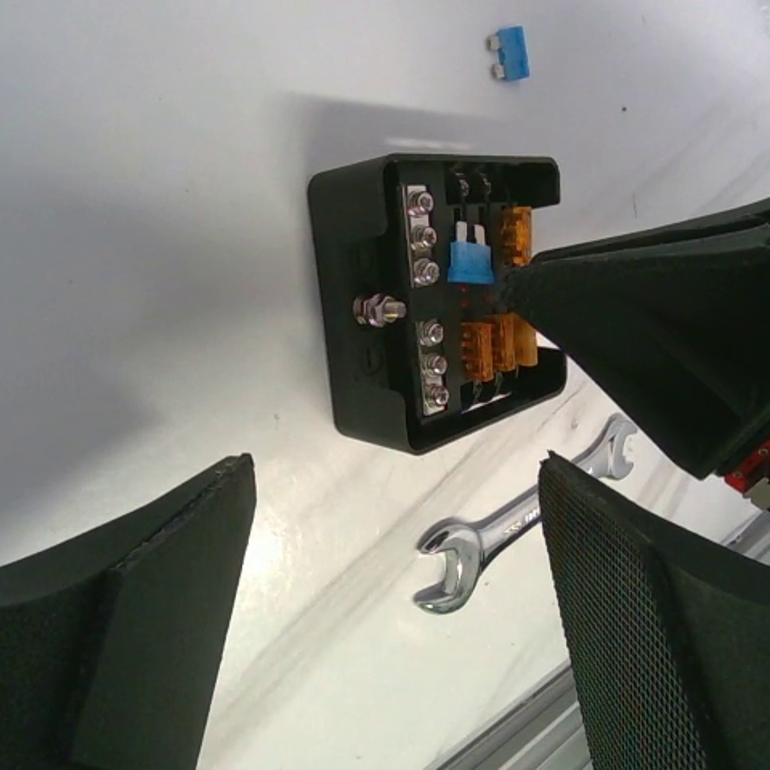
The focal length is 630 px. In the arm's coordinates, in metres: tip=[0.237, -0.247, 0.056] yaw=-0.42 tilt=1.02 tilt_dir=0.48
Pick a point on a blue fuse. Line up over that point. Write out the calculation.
Blue fuse: pixel (469, 257)
Going straight down, the gripper lands at: (258, 432)
Error right in the image ≈ 0.060 m
Error up in the image ≈ 0.051 m
Image right, in the arm's axes = (cos(yaw), sin(yaw)) = (cos(-0.42), sin(-0.42)) = (0.913, -0.408)
Image up, in the arm's axes = (-sin(yaw), cos(yaw)) = (0.408, 0.913)
Move = error right · image right + error up · image up = 0.060 · (0.913, -0.408) + 0.051 · (0.408, 0.913) = (0.076, 0.022) m
Target = tip + move = (0.237, -0.247) + (0.076, 0.022) = (0.313, -0.225) m
Length of the move = √(0.076² + 0.022²) = 0.079 m
Lined up before moving (within 0.02 m)? 0.079 ≥ 0.02, so no
